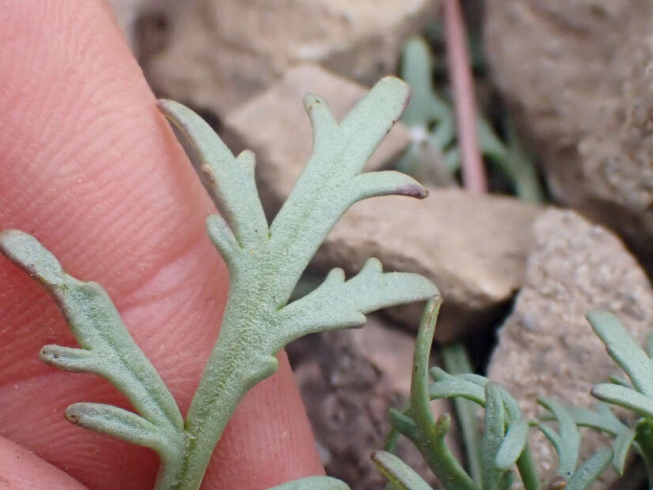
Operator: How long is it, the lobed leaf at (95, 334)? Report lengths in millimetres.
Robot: 15
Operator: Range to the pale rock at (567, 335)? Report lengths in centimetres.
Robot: 8.0
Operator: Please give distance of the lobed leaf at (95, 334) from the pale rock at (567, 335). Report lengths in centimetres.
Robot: 3.2
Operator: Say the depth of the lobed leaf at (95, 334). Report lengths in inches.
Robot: 2.6
